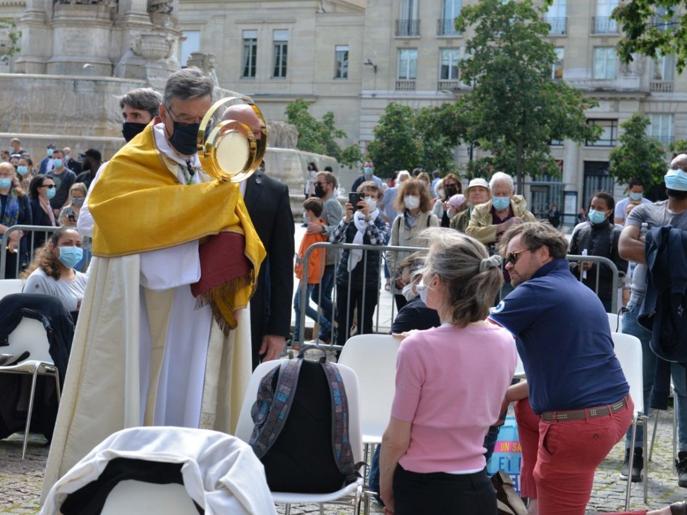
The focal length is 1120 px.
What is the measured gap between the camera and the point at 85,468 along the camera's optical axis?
3285mm

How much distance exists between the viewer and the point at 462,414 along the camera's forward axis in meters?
4.23

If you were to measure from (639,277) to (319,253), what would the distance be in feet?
15.3

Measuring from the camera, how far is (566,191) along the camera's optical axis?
61912 millimetres

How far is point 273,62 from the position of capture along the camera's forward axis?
6801 centimetres

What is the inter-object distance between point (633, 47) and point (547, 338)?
42.4ft

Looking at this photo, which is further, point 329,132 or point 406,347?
point 329,132

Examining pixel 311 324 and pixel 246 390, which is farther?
pixel 311 324

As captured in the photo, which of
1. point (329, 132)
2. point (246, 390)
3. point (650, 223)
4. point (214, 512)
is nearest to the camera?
point (214, 512)

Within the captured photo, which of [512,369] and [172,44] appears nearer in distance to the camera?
[512,369]

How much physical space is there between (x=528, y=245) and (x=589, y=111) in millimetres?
58146

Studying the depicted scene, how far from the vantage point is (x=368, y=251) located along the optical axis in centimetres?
1102

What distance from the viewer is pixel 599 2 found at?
201ft

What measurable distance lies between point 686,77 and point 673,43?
44.7 meters

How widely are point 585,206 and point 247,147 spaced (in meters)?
57.6

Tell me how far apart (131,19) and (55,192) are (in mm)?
11583

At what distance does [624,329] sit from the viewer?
7.91 m

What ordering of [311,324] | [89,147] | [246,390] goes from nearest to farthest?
[246,390], [311,324], [89,147]

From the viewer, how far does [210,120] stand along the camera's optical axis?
4.72 m

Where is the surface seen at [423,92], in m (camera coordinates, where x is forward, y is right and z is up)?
(63.99, 4.62, 9.48)

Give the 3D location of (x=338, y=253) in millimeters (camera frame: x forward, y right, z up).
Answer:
(11406, -53, 43)

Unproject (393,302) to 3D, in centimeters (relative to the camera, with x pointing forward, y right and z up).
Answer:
(1087, 48, -44)

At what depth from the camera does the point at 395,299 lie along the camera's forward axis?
1157 cm
